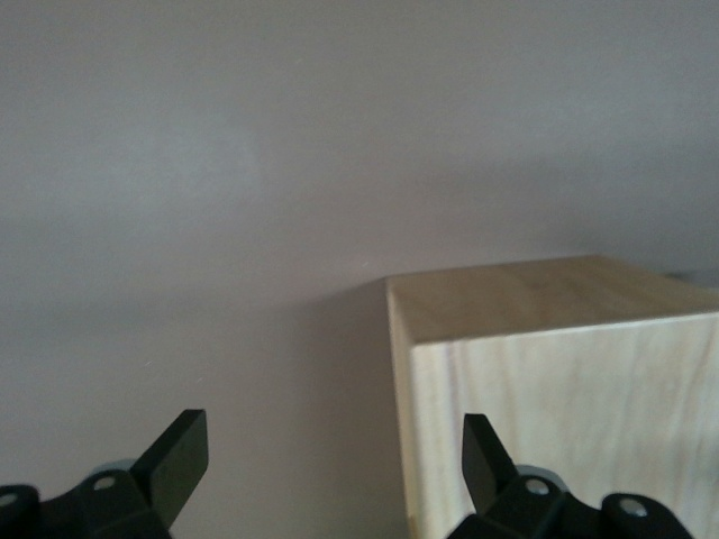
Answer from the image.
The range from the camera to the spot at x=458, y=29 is 46 centimetres.
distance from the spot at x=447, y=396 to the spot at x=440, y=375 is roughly 2 centimetres
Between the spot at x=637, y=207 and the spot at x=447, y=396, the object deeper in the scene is the spot at x=637, y=207.
